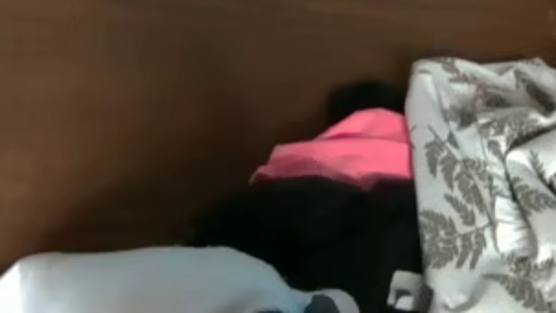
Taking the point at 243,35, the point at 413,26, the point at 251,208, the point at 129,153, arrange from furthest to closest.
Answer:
the point at 413,26, the point at 243,35, the point at 129,153, the point at 251,208

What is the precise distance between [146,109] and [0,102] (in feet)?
0.360

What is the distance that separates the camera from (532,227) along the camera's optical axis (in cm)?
40.9

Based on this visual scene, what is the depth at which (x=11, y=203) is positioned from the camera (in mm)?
443

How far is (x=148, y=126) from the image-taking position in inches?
19.19

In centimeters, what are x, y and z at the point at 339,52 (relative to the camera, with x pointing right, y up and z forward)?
(5.8, 9.8, 55.8)

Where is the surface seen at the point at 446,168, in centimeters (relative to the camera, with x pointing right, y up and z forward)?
(12.7, -0.9, 44.7)

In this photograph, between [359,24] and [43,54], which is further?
[359,24]

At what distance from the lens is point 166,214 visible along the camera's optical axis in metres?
0.468

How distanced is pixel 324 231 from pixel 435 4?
310 millimetres

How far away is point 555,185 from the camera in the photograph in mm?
427

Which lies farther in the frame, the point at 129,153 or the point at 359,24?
the point at 359,24

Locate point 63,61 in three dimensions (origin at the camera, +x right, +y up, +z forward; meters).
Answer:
(-0.174, 0.078, 0.488)

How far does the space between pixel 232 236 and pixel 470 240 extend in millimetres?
171

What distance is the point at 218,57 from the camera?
52.4 cm

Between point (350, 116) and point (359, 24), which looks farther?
point (359, 24)

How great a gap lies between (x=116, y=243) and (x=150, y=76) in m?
0.142

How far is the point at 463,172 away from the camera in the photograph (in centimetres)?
44.7

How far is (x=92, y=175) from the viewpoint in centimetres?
46.4

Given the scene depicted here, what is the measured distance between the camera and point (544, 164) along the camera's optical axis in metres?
0.427

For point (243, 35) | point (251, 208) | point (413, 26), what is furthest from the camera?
point (413, 26)

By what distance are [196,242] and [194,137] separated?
94 mm

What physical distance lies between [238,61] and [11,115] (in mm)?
189
